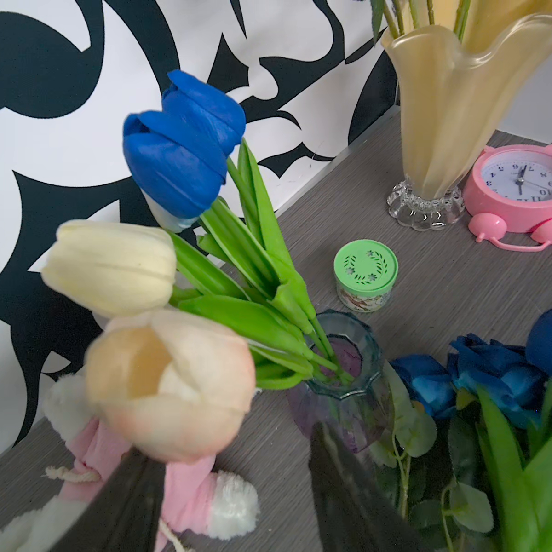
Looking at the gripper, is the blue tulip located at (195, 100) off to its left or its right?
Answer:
left
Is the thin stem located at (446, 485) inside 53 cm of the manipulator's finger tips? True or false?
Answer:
true
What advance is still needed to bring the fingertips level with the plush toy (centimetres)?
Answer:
8.9
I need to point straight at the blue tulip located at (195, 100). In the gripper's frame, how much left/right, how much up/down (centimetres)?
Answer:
left by 1.7, then up by 8.7
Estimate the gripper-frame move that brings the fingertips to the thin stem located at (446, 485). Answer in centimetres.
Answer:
right by 17.2, then down by 17.3, then forward by 8.4
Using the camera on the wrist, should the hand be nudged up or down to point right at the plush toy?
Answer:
down
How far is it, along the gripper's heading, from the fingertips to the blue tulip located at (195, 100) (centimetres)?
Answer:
9.3
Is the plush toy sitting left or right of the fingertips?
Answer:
left
